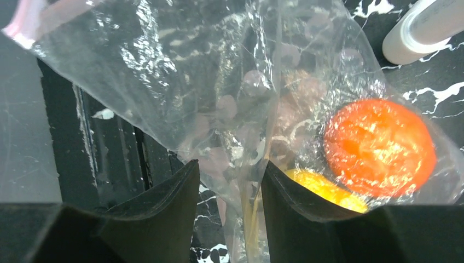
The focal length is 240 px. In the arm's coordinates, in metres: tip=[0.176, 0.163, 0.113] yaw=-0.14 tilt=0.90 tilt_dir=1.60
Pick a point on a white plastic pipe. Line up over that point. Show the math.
White plastic pipe: pixel (422, 32)
Where the gripper would land: (249, 153)
Gap right in the picture ≈ 0.128 m
Gap up in the picture ≈ 0.088 m
Picture right, in the arm's axes = (cos(yaw), sin(yaw)) = (cos(-0.14), sin(-0.14)) = (0.990, -0.140)
Picture up, in the arm's axes = (-sin(yaw), cos(yaw)) = (0.140, 0.990)
Move = gap right × picture right + gap up × picture up = 0.128 × (0.990, -0.140) + 0.088 × (0.140, 0.990) = (0.139, 0.069) m
New position = tip + move = (0.176, 0.163) + (0.139, 0.069) = (0.315, 0.232) m
Distance to move = √(0.139² + 0.069²) = 0.155 m
Lined up before moving (within 0.02 m)? 0.155 ≥ 0.02, so no
